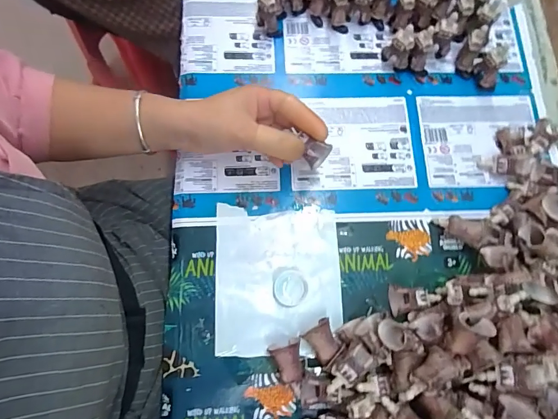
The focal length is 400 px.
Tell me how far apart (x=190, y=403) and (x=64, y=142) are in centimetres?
27.5

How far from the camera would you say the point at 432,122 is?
44.5 centimetres

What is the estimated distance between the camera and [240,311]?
14.85 inches

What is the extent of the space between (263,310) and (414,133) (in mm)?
254

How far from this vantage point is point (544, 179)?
1.352 ft

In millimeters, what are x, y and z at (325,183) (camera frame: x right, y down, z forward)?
(49, -28, 419)

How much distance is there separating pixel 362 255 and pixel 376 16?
0.921 feet

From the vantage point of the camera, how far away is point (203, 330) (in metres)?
0.371

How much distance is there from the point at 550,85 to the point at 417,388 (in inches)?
15.03

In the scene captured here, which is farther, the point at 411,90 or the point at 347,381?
the point at 411,90

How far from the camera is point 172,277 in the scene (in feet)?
1.262

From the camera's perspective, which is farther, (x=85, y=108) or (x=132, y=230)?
(x=132, y=230)

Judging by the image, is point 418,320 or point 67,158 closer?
point 418,320

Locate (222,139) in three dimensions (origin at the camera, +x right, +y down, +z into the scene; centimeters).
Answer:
(-5.3, -6.5, 36.8)

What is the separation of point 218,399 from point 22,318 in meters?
0.189

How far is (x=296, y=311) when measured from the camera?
14.92 inches

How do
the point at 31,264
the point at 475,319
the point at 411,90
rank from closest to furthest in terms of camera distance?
the point at 31,264
the point at 475,319
the point at 411,90

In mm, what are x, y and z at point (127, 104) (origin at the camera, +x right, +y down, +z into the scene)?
(-145, -101, 378)

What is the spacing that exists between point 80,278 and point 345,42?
0.382 metres

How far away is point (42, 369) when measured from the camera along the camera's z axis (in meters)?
0.247

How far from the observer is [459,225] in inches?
15.75

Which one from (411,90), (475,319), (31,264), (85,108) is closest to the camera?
(31,264)

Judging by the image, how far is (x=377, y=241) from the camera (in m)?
0.405
